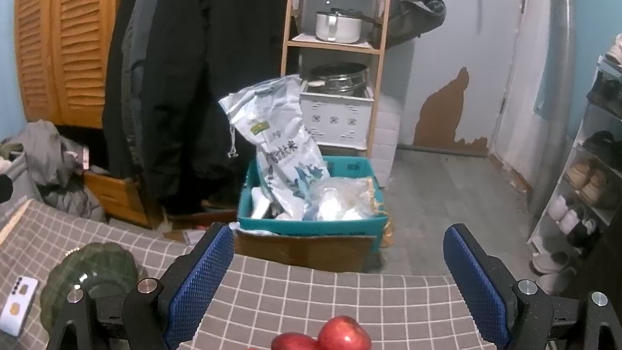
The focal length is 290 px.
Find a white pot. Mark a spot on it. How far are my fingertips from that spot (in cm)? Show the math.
Where the fingertips would meet: at (342, 229), depth ≈ 12.9 cm
White pot: at (335, 27), depth ≈ 79.8 cm
Ahead = object depth − fingertip depth = 79.8 − 12.9 = 66.9 cm
Right of the fingertips ≈ -1.6 cm
Down from the fingertips ≈ -40.3 cm
Total distance = √(ahead² + right² + down²) = √(66.9² + (-1.6)² + (-40.3)²) = 78.1 cm
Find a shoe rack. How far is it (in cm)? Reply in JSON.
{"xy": [546, 239], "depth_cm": 100.3}
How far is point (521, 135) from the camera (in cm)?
154.2
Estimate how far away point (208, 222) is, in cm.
87.4
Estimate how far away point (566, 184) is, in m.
0.888
